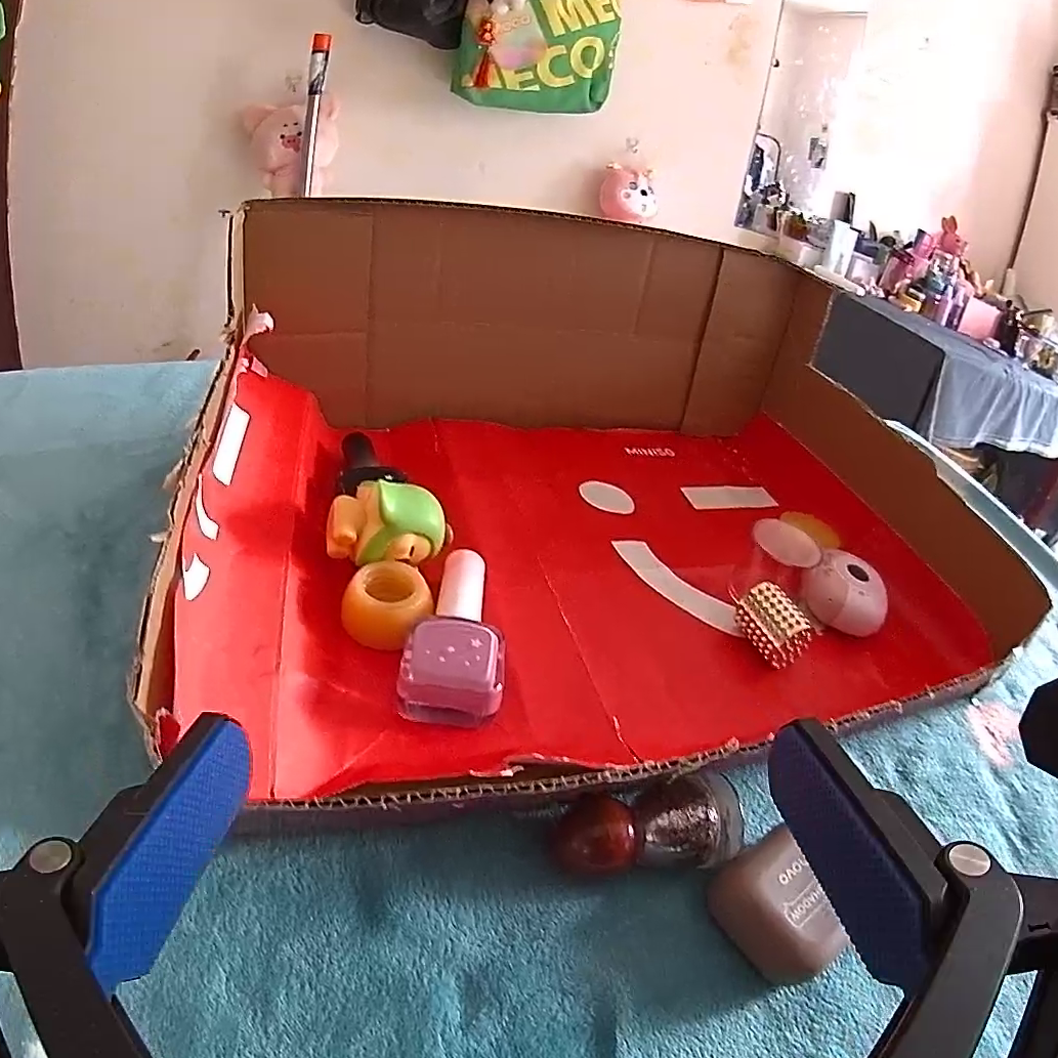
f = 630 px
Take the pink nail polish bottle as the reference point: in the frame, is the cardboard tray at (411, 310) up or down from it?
up
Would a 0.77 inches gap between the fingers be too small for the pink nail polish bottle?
yes
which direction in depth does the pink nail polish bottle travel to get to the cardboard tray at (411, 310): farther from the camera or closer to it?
farther
